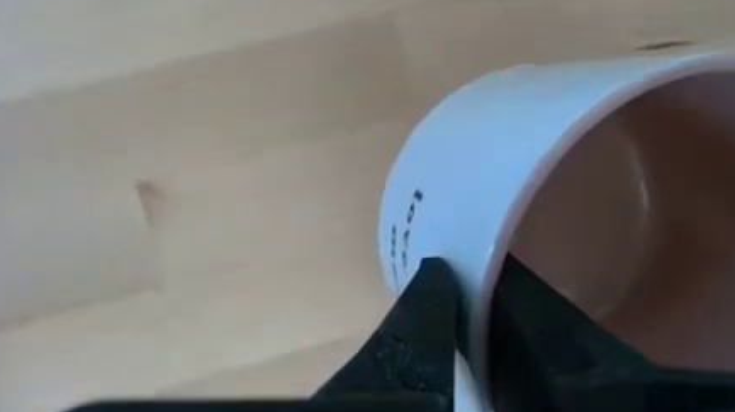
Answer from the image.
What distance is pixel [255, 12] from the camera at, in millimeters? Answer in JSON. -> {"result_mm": 242}
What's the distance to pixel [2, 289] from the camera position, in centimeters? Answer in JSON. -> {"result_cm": 24.6}
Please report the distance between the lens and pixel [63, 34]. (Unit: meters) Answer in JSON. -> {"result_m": 0.235}
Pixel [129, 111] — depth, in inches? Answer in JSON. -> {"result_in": 9.5}
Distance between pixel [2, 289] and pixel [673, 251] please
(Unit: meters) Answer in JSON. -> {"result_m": 0.263}
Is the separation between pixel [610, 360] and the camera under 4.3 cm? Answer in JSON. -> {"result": false}
